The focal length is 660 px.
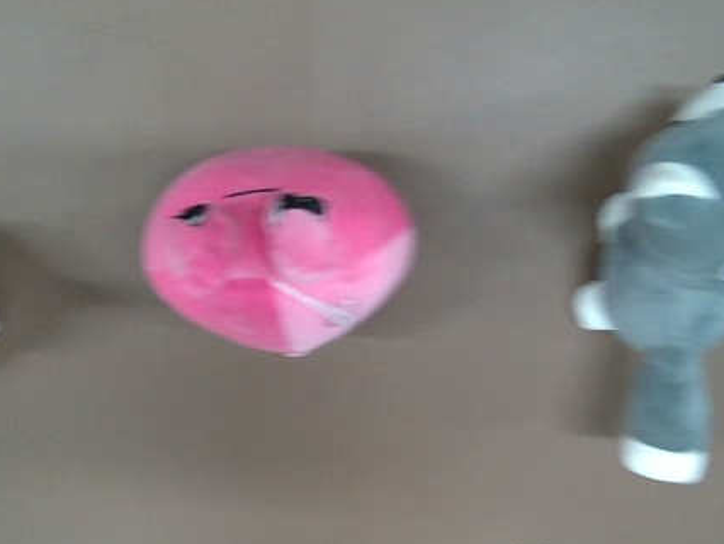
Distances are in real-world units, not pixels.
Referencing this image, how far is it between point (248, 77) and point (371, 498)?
1.273ft

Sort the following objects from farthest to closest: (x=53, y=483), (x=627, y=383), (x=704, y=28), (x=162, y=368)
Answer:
(x=53, y=483) > (x=162, y=368) > (x=627, y=383) > (x=704, y=28)

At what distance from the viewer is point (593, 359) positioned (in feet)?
1.815

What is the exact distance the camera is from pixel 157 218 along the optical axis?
40.6cm

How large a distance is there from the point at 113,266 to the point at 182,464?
0.201m

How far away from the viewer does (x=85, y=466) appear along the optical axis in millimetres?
634

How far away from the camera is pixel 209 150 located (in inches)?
21.49

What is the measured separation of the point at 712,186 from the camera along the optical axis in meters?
0.363

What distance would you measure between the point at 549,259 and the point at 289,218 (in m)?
0.261

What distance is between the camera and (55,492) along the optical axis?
646mm

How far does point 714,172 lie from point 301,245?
23.1 centimetres

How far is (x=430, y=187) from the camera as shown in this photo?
53.5 cm

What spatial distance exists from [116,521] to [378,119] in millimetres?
469

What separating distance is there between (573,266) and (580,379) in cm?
10.1

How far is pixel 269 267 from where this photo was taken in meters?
0.397

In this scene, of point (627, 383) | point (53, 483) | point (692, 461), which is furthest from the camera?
point (53, 483)

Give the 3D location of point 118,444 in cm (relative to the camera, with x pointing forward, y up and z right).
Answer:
(62.4, -16.7, -23.6)

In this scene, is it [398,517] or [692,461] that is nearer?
[692,461]

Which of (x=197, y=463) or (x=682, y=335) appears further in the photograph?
(x=197, y=463)

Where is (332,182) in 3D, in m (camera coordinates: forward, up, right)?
(0.419, 0.055, -0.019)

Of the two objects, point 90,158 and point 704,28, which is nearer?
point 704,28

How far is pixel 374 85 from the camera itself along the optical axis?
20.48 inches

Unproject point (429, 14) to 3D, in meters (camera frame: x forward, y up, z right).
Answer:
(0.504, 0.191, 0.050)
